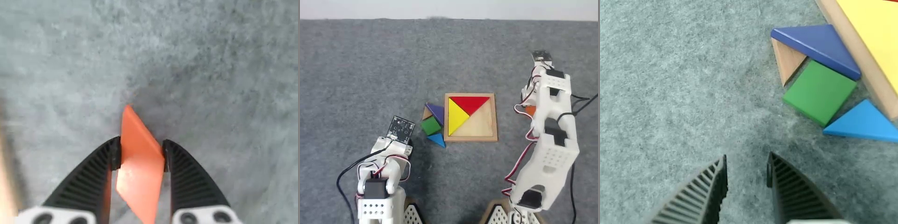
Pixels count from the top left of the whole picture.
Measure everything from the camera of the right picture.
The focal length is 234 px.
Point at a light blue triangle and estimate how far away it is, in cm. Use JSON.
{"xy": [866, 122], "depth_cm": 13.5}
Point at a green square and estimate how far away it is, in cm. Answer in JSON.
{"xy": [820, 92], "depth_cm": 14.8}
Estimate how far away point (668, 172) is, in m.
0.17
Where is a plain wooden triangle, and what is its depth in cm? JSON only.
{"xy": [787, 60], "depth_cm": 16.3}
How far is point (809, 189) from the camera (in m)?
0.10
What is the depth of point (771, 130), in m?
0.16
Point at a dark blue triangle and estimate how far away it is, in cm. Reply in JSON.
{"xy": [817, 44], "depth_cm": 15.6}
